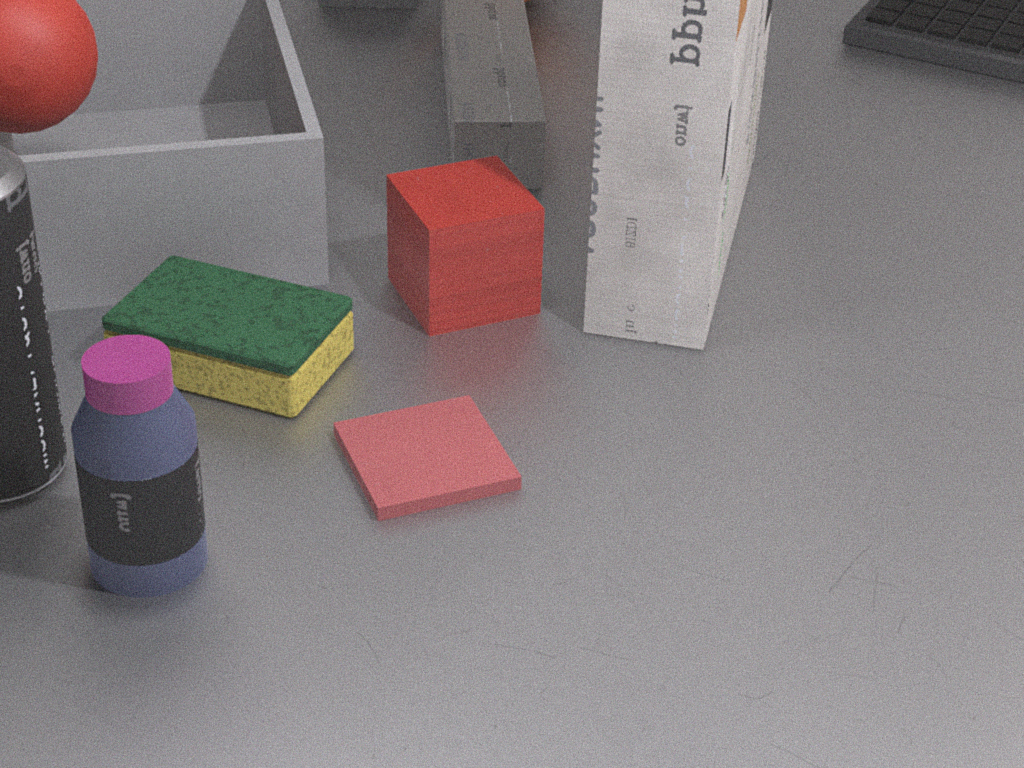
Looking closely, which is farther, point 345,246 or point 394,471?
point 345,246

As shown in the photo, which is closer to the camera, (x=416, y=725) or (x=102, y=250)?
(x=416, y=725)

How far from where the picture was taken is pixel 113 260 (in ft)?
2.58

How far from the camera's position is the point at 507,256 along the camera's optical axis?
30.57 inches

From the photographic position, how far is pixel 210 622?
0.63 metres

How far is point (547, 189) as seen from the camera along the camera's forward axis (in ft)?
2.95

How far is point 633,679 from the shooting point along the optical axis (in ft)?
2.00

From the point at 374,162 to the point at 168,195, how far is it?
168mm

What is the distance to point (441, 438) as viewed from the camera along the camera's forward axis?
0.71m

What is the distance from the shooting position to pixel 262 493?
0.69 meters

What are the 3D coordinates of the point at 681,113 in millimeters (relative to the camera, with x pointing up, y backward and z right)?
(110, -719, 69)

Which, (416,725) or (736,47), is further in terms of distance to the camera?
(736,47)

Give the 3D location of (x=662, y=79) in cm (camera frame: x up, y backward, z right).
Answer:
(12.3, -71.2, 6.1)

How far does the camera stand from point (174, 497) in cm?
61.8

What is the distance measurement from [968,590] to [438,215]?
27.4 centimetres

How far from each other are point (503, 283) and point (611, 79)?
0.369 feet

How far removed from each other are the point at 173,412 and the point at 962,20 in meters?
0.63

